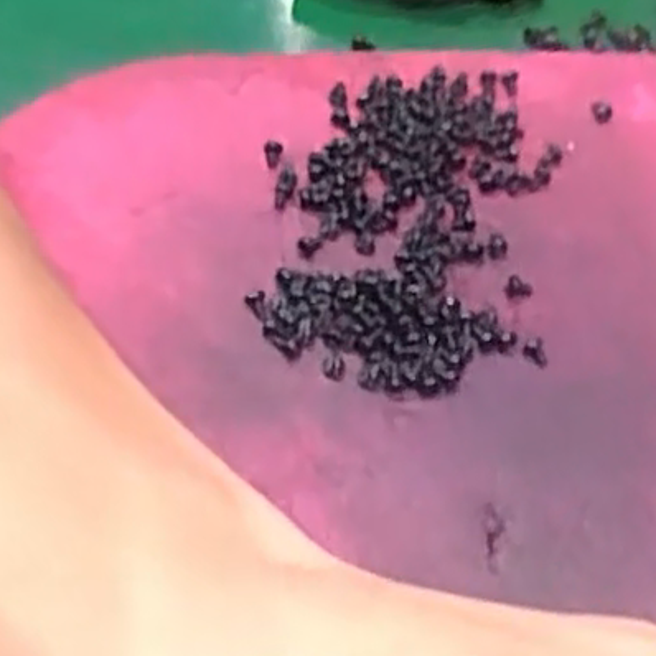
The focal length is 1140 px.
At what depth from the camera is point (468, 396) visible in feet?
0.862

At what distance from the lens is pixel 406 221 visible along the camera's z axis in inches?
11.15

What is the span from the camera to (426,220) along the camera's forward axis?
0.929 ft

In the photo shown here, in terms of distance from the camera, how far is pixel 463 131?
29.7 centimetres

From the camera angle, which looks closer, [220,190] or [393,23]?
[220,190]

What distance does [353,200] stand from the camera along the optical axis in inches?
11.15

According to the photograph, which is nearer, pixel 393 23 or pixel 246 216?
pixel 246 216

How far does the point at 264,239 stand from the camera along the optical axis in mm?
278

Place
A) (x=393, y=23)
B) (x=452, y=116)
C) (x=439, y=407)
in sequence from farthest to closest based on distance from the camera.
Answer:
1. (x=393, y=23)
2. (x=452, y=116)
3. (x=439, y=407)

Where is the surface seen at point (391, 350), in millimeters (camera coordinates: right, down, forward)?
(15, 5, 261)

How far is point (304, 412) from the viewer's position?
0.843 feet

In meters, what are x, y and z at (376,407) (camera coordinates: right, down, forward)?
(0.011, 0.018, 0.258)

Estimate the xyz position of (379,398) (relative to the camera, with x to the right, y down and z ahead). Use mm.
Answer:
(12, 16, 258)

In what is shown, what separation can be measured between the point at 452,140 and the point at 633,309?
2.51 inches

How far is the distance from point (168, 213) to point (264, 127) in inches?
1.43

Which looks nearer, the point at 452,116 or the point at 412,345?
the point at 412,345

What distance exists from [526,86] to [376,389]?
0.105m

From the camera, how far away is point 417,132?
11.58 inches

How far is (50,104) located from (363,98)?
0.082m

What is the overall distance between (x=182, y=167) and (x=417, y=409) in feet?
0.281

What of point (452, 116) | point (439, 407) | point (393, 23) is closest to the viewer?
point (439, 407)

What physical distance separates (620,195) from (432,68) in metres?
0.061

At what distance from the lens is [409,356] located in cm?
26.2
